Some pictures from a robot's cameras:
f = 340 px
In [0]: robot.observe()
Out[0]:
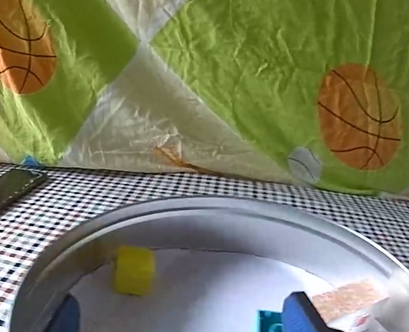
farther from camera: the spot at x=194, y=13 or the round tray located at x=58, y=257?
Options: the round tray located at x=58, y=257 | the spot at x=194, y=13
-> the spot at x=194, y=13
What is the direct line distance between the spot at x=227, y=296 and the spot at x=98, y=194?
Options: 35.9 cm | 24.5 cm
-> 24.5 cm
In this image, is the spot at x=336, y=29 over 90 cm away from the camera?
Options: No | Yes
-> No
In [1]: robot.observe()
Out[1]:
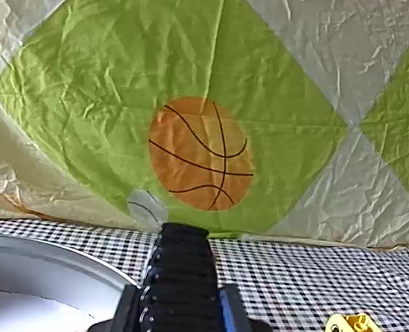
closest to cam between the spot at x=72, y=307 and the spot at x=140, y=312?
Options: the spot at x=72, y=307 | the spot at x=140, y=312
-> the spot at x=140, y=312
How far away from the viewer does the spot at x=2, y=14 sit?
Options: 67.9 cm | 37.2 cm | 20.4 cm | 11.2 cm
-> 37.2 cm
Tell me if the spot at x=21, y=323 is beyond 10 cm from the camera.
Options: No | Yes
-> Yes
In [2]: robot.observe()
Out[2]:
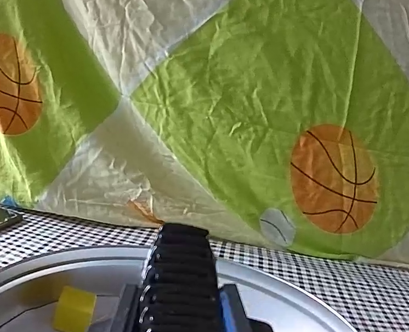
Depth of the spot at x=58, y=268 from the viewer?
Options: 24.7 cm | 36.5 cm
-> 24.7 cm
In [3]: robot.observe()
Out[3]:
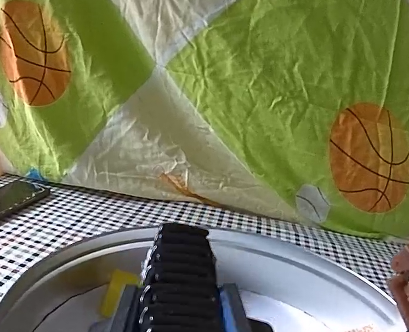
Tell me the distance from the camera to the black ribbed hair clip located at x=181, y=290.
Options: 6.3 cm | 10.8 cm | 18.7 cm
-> 10.8 cm
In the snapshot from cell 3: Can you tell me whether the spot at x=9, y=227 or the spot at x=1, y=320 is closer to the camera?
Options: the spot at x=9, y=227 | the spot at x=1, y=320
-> the spot at x=1, y=320
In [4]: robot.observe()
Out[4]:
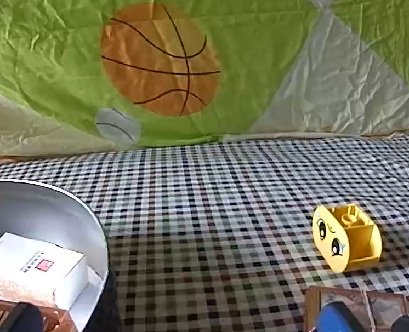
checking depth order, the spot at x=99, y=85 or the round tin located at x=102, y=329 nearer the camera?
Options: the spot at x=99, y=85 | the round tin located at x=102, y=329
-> the round tin located at x=102, y=329
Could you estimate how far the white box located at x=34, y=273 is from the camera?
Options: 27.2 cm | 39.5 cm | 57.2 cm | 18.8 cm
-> 18.8 cm
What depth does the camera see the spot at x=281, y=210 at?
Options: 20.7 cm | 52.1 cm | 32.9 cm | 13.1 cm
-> 32.9 cm
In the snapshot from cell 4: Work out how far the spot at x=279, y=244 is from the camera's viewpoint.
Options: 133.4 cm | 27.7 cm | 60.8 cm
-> 27.7 cm
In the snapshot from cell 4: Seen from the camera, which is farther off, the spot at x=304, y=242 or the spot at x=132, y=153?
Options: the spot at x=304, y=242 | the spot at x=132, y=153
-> the spot at x=132, y=153
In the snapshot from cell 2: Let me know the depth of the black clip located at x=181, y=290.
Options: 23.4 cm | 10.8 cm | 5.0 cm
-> 10.8 cm
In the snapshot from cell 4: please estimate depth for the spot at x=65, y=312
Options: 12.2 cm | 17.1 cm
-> 17.1 cm
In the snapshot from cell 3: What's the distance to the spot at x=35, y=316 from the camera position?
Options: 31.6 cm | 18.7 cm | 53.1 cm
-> 18.7 cm
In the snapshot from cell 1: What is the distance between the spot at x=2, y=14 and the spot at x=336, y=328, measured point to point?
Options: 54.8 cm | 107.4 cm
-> 54.8 cm
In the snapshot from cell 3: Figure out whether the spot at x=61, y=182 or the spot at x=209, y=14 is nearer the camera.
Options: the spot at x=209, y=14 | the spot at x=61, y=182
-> the spot at x=209, y=14
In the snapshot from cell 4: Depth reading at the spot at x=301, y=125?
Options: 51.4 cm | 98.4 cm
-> 51.4 cm
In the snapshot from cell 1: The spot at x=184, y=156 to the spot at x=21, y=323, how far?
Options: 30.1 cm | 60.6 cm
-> 30.1 cm
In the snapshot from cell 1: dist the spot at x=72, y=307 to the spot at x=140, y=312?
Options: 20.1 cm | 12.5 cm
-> 20.1 cm
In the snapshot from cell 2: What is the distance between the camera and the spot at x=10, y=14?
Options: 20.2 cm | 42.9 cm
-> 42.9 cm
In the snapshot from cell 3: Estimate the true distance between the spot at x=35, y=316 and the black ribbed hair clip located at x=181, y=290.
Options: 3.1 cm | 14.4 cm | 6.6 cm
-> 14.4 cm
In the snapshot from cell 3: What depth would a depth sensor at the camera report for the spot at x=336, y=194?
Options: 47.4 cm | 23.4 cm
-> 47.4 cm
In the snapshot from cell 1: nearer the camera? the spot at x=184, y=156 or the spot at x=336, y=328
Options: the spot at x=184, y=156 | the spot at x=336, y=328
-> the spot at x=336, y=328
